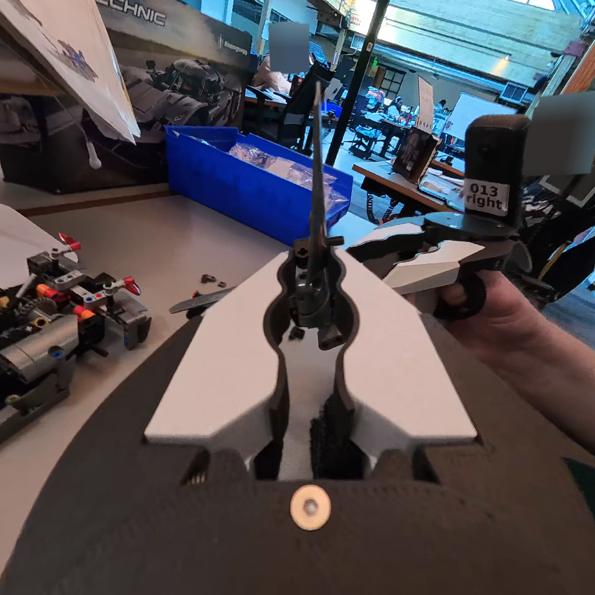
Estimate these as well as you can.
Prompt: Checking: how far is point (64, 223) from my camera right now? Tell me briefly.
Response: Maybe 403 mm.

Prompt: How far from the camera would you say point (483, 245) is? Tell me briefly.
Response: Approximately 231 mm.

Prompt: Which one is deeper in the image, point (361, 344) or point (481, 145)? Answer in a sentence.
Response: It would be point (481, 145).

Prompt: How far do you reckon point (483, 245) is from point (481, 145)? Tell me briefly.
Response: Around 81 mm.

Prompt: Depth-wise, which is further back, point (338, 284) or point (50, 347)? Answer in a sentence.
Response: That's point (50, 347).

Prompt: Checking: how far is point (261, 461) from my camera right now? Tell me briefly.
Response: Roughly 237 mm from the viewpoint.

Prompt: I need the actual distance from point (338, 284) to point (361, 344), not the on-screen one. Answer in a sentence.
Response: It comes to 29 mm.

